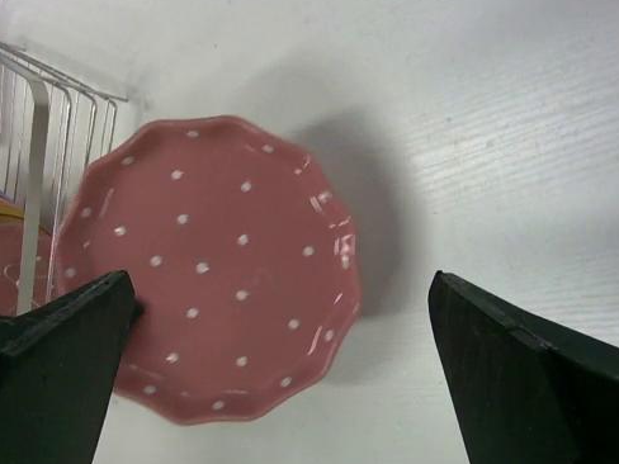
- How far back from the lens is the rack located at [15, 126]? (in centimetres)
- About 63.9 cm.
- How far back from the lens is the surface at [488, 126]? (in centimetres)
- About 30.1 cm.
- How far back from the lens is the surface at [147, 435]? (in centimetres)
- About 56.0 cm.
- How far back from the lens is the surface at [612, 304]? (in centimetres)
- About 27.8 cm.
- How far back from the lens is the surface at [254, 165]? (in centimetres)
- About 30.6 cm.
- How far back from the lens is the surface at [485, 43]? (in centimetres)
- About 29.4 cm.
